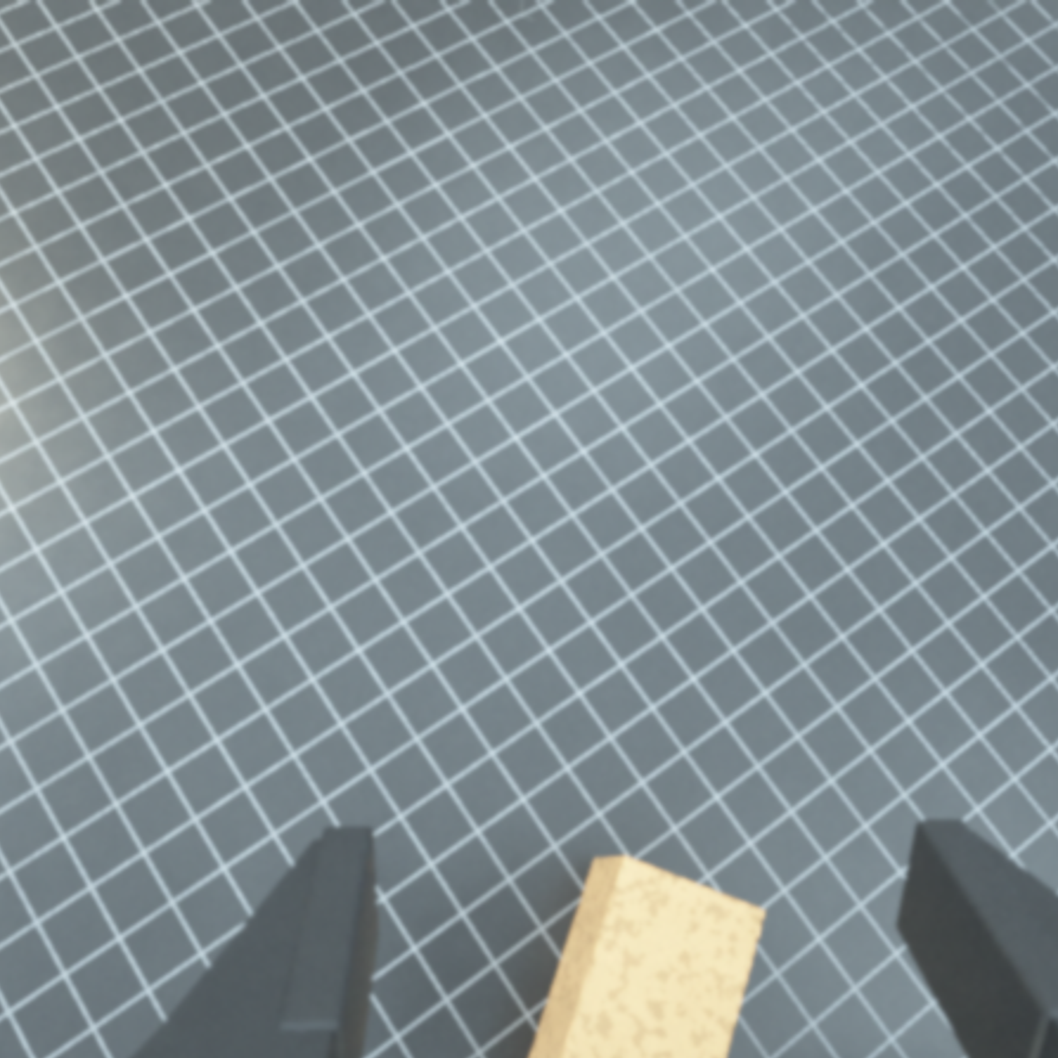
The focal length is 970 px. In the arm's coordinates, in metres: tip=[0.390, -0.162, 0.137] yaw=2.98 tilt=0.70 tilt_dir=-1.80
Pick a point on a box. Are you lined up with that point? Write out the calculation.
Box: at (640, 1007)
Where the gripper would land if it went straight down: (523, 875)
Offset right in the image ≈ 0.023 m
Offset up in the image ≈ -0.030 m
Image right, in the arm's axes = (cos(yaw), sin(yaw)) = (cos(2.98), sin(2.98)) = (-0.987, 0.161)
Image up, in the arm's axes = (-sin(yaw), cos(yaw)) = (-0.161, -0.987)
Move = offset right × image right + offset up × image up = 0.023 × (-0.987, 0.161) + (-0.030) × (-0.161, -0.987) = (-0.018, 0.033) m
Goal = tip + move = (0.390, -0.162) + (-0.018, 0.033) = (0.372, -0.129) m
Length of the move = √((-0.018)² + 0.033²) = 0.038 m
Lined up (within 0.02 m)? 0.038 ≥ 0.02, so no
